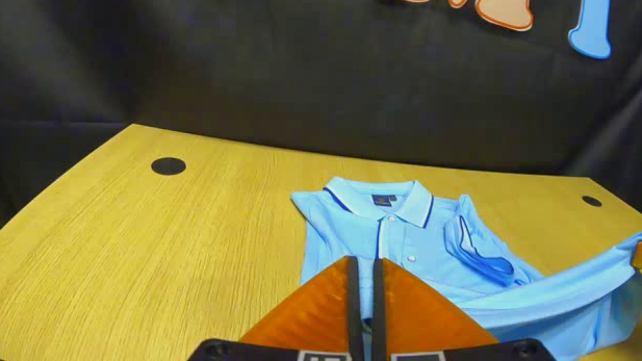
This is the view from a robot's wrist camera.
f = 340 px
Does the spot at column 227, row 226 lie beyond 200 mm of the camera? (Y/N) Y
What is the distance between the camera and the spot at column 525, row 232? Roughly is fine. 430 mm
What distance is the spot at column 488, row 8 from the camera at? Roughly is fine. 457 mm
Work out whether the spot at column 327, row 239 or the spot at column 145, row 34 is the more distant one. the spot at column 145, row 34
